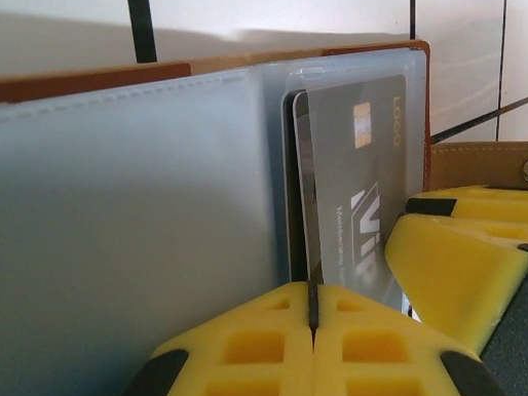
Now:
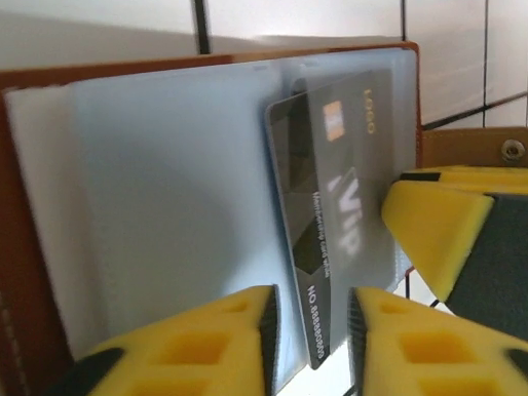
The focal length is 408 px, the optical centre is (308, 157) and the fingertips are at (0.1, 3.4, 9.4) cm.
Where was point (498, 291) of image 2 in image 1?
out of view
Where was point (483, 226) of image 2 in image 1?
[518, 289]
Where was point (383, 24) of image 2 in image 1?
[387, 15]
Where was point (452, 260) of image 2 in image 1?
[476, 328]
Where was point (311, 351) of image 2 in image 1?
out of view
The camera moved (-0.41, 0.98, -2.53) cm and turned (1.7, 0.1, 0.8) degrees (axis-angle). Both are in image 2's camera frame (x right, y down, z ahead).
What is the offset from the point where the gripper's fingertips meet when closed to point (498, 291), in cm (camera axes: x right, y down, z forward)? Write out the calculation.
Same point in image 1: out of view, so can't triangulate
Depth by eye ≈ 11.6 cm
Right of the camera = (x - centre x) · depth / focal length = (498 - 308) · 11.6 / 408 = 5.4 cm
Down from the camera = (y - centre y) · depth / focal length = (291 - 157) · 11.6 / 408 = 3.8 cm
From the fingertips = (right, down, depth) - fingertips = (5.4, 3.8, 11.6) - (0.1, 3.4, 9.4) = (5.3, 0.4, 2.2) cm
Is that point where the fingertips would close? no
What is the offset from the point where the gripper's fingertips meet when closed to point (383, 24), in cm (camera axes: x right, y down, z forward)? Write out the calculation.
Same point in image 1: (387, 15)
Lens distortion: small
With the camera's turn undone = (387, 15) rotated by (-1.7, -0.1, -0.8) degrees = (384, 27)
Disparity in y = 27 - 24 = 3 px, too small to triangulate
Depth by eye ≈ 15.9 cm
Right of the camera = (x - centre x) · depth / focal length = (383 - 308) · 15.9 / 408 = 2.9 cm
Down from the camera = (y - centre y) · depth / focal length = (24 - 157) · 15.9 / 408 = -5.2 cm
From the fingertips = (right, down, depth) - fingertips = (2.9, -5.2, 15.9) - (0.1, 3.4, 9.4) = (2.8, -8.6, 6.5) cm
Is that point where the fingertips would close? no
